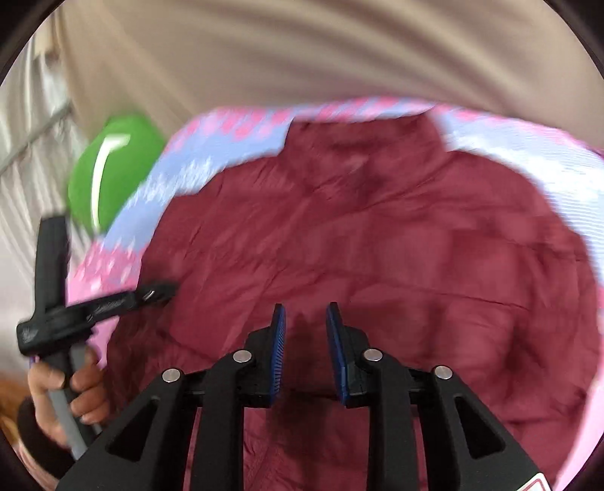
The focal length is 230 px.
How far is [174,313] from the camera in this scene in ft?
0.63

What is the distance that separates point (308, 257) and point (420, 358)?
4.38 inches

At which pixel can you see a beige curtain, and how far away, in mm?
(302, 57), 260 mm

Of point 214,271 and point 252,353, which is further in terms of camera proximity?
point 214,271

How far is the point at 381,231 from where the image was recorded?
6.70 inches

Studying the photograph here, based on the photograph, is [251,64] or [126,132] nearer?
[251,64]

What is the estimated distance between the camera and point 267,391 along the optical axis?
0.205 feet

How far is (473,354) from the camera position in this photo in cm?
10.2

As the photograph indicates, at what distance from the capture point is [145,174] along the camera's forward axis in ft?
1.49

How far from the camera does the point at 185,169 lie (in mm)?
393

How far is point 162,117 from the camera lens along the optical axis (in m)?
0.42

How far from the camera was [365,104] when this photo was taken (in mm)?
305

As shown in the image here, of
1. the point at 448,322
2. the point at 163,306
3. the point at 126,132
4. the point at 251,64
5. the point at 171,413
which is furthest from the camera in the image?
the point at 126,132

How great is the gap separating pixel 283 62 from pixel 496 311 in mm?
405

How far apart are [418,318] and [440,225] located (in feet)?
0.25

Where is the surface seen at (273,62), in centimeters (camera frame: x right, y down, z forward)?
(-5.1, -30.2, 27.5)

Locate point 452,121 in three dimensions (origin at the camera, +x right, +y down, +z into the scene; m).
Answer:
(0.209, -0.186, 0.242)

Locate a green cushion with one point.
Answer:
[110, 170]

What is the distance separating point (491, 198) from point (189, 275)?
292mm

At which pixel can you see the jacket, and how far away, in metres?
(377, 234), 0.170 metres
